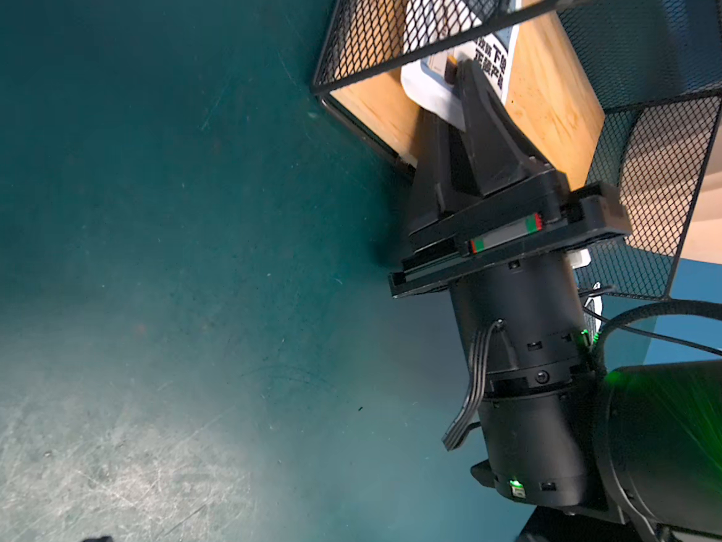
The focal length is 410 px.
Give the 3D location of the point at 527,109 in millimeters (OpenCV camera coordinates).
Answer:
(113, -103, 312)

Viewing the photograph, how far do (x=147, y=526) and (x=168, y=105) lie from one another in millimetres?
171

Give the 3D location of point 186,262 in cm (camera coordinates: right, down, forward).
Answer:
(-7.6, -0.3, 17.1)

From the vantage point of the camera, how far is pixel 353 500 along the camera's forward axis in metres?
0.269

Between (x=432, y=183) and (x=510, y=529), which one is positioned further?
(x=510, y=529)

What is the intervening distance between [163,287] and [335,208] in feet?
0.316

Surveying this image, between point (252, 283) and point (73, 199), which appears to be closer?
point (73, 199)

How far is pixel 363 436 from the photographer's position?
0.265 meters

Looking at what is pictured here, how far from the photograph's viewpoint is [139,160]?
6.05 inches

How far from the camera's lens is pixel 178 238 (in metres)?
0.168

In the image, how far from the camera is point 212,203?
17.6 cm

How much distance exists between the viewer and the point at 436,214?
217 millimetres

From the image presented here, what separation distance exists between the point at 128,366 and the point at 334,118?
0.147 metres

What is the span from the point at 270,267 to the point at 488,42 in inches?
6.72

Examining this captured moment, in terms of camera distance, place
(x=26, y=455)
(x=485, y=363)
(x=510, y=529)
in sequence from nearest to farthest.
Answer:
(x=26, y=455) < (x=485, y=363) < (x=510, y=529)

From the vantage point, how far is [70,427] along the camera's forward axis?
5.76 inches

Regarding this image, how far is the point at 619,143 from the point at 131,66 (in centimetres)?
47.7

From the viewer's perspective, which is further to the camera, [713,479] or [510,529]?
[510,529]

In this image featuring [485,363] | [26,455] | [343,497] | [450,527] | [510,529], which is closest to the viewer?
[26,455]

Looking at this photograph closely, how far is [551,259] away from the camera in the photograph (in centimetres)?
19.6

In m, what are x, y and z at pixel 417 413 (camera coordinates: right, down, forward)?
(0.039, 0.098, 0.302)

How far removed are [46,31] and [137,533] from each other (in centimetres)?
18.9

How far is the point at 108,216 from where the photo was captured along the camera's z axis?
0.148m
